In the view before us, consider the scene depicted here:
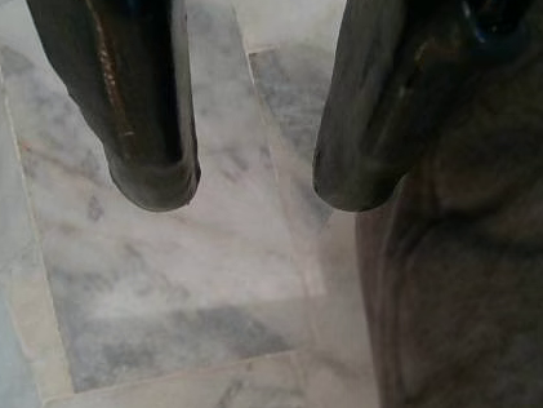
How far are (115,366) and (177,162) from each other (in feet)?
2.040

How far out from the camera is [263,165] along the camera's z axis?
621 mm

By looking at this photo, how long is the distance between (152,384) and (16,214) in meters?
0.282

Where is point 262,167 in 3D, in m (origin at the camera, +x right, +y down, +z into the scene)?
(-0.012, -0.044, 0.621)

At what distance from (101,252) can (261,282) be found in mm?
207

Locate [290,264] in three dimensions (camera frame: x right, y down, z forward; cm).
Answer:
(2.3, 7.3, 61.5)

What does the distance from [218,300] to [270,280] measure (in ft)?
0.223

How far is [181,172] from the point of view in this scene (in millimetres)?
80

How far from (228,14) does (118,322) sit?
0.407 m

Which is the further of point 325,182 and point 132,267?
point 132,267

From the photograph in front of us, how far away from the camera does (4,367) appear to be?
64.6 centimetres

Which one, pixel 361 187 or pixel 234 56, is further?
pixel 234 56

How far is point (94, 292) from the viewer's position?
0.636 metres

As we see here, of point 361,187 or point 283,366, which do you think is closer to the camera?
point 361,187

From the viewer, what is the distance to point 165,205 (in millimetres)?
92

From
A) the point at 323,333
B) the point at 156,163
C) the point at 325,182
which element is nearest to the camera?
the point at 156,163

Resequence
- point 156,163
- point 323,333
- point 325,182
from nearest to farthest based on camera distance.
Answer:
point 156,163 → point 325,182 → point 323,333

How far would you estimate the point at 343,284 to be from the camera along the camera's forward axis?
610 mm

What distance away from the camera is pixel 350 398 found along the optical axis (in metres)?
0.605

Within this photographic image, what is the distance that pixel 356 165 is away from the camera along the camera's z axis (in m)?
0.082

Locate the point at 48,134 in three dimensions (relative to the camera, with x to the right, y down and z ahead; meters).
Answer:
(-0.290, -0.089, 0.650)

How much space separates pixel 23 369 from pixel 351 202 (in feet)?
2.224

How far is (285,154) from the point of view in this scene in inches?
24.39
